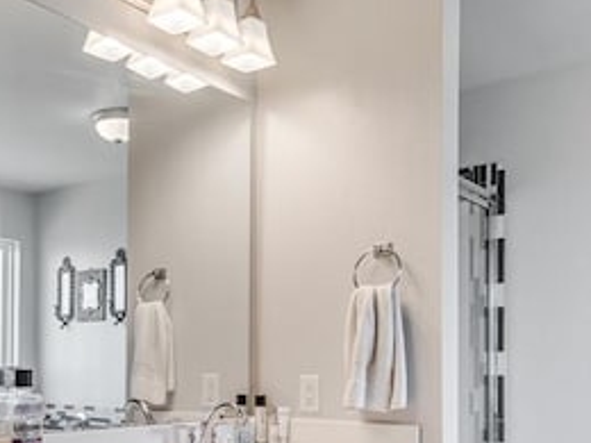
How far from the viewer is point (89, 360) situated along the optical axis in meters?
2.03

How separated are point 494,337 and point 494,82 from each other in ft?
3.58

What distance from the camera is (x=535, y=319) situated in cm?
341

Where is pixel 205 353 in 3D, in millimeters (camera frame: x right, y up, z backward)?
(-282, -414, -2397)

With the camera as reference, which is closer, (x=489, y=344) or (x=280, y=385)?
(x=280, y=385)

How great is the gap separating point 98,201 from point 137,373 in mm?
517

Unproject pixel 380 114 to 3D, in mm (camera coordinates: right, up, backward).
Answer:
(236, 306, -2442)

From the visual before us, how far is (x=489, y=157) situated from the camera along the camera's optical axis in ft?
11.9

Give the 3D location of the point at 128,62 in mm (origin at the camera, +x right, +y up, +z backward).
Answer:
(-483, 452, -2244)

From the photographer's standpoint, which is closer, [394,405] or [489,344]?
[394,405]

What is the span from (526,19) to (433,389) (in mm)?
1487

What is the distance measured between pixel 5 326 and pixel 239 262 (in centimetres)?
91

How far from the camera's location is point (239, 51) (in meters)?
2.40

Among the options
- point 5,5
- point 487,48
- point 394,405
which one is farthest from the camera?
point 487,48

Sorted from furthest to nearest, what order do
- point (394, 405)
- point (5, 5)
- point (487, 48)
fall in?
point (487, 48) → point (394, 405) → point (5, 5)

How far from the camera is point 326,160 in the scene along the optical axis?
8.27 feet

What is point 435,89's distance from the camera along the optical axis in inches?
93.4

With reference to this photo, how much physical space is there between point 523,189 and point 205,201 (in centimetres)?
159

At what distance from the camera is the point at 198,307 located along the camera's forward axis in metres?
2.41

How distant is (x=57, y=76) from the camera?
2.04m

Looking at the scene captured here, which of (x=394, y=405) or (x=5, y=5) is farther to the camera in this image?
(x=394, y=405)

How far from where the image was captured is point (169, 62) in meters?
2.35

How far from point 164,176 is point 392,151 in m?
0.68
